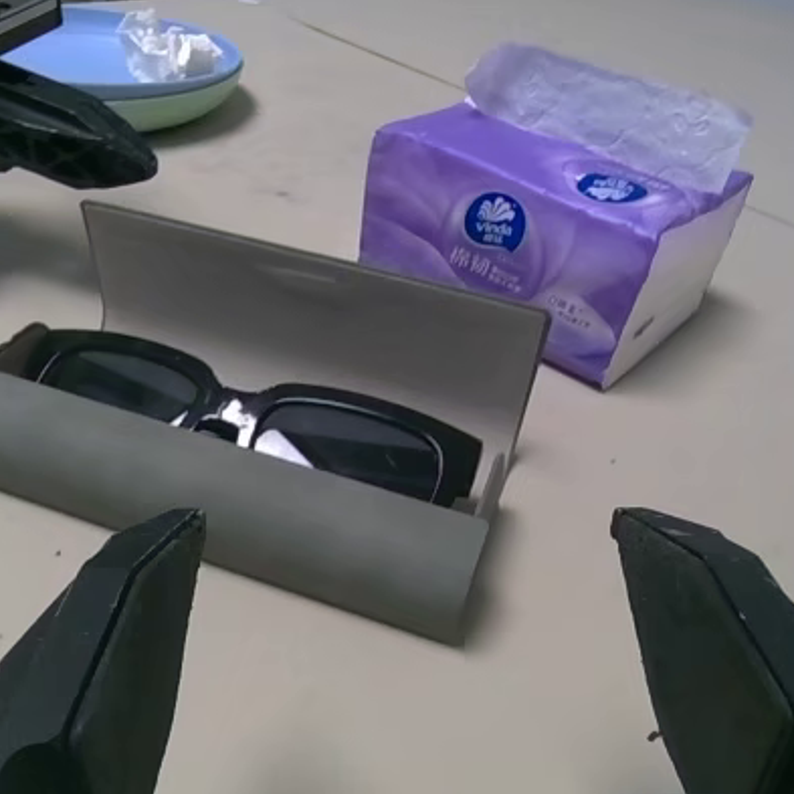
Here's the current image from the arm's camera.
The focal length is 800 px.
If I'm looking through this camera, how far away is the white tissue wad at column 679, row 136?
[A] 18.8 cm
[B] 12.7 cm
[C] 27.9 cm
[C]
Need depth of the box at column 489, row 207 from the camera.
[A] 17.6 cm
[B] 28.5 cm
[B]
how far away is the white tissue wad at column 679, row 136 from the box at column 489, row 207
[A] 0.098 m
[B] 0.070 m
[B]
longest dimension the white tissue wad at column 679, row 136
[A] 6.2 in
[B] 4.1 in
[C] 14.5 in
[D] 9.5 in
[B]
